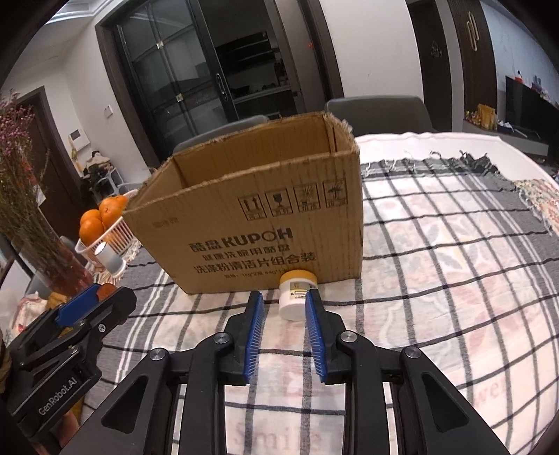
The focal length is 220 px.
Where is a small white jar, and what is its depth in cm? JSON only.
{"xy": [297, 294], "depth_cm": 19.5}
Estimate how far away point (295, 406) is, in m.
0.151
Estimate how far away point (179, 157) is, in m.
0.277
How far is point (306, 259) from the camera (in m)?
0.207
